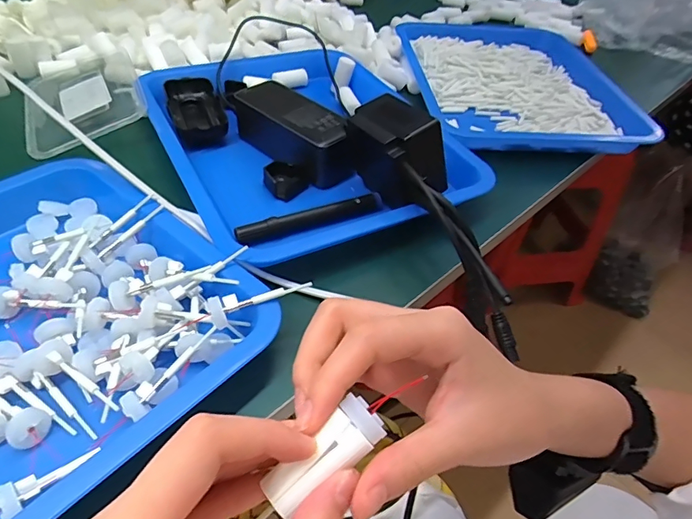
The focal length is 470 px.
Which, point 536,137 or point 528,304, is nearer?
point 536,137

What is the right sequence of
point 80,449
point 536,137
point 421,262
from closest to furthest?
point 80,449
point 421,262
point 536,137

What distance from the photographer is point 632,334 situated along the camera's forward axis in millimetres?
1455

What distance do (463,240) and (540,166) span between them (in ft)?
1.08

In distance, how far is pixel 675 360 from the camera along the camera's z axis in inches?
55.34

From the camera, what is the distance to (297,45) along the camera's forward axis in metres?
0.64

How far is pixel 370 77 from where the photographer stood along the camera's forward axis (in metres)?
0.56

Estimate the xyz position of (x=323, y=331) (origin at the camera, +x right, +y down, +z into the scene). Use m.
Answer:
(-0.010, 0.031, 0.203)

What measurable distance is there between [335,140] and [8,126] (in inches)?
13.33

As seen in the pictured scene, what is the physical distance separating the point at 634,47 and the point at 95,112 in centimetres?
81.7

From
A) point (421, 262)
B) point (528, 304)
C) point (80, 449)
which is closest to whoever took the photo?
point (80, 449)

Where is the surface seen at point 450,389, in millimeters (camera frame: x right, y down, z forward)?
(44, 55, 200)

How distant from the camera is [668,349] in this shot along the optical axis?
1416mm

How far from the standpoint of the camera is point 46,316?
301mm

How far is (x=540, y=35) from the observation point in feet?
2.29

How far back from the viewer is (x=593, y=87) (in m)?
0.61

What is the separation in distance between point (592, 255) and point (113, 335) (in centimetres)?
134.1

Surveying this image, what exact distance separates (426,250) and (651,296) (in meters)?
1.37

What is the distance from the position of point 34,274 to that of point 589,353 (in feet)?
4.85

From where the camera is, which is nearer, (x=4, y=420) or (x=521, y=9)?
(x=4, y=420)

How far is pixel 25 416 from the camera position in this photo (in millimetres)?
256

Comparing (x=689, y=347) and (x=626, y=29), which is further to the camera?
(x=689, y=347)

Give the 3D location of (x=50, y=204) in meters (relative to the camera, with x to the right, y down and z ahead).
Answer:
(-0.239, -0.044, 0.379)
